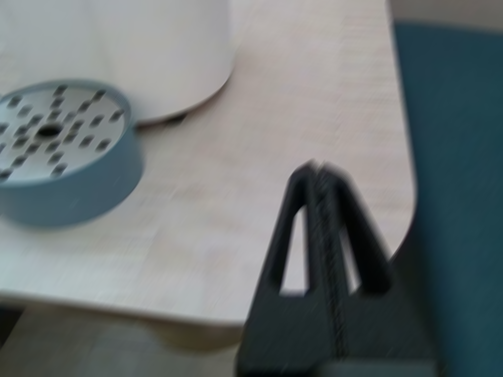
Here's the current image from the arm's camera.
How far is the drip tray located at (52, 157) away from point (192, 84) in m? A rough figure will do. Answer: 0.14 m
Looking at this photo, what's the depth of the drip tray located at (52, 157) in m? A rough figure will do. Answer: 0.28 m
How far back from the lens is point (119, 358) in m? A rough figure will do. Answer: 1.05 m
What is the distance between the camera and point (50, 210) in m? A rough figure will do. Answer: 0.28 m
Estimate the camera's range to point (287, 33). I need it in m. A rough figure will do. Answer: 0.50 m
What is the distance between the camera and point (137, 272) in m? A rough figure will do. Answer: 0.27 m
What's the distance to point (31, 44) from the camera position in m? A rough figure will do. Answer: 0.31 m
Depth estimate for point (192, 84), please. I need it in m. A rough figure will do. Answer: 0.36 m
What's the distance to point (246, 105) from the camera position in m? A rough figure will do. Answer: 0.40 m
